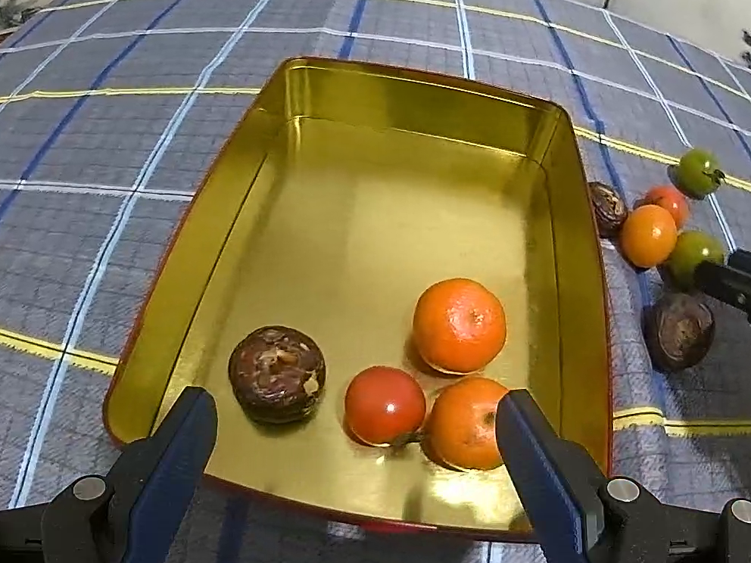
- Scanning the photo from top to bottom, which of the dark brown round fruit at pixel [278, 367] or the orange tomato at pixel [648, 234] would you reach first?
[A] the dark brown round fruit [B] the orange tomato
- B
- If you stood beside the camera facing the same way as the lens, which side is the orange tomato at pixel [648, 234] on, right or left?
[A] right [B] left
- A
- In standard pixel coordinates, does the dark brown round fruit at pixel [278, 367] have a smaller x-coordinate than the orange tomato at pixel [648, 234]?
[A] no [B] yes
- B
